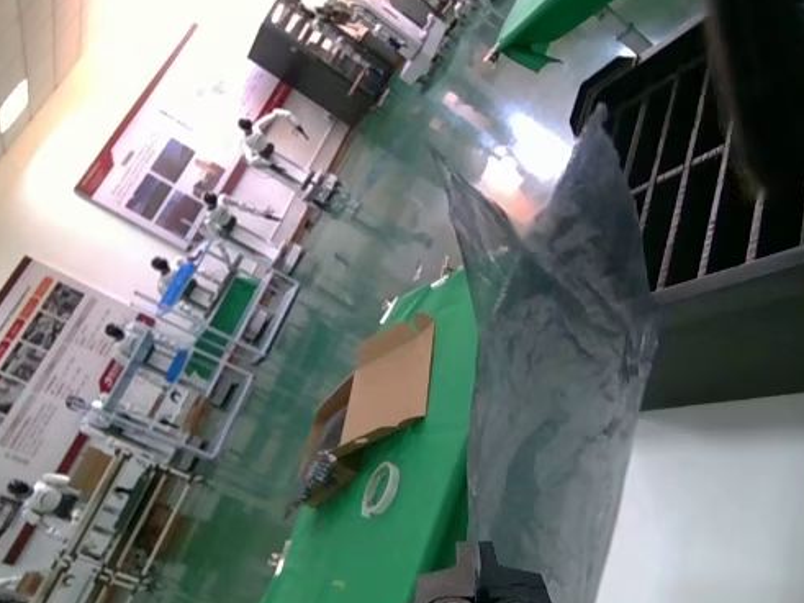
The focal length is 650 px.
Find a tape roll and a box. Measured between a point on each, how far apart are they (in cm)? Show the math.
Tape roll: at (374, 507), depth: about 105.3 cm
Box: at (383, 395), depth: about 117.4 cm
Gap across the image: about 17.0 cm
Depth gap = 117.4 - 105.3 = 12.1 cm
Distance = sqrt(gap across the image^2 + depth gap^2) = sqrt(17.0^2 + 12.1^2) = 20.9 cm
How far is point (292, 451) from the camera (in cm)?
461.3
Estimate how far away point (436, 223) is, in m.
4.328
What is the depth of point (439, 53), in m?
6.528
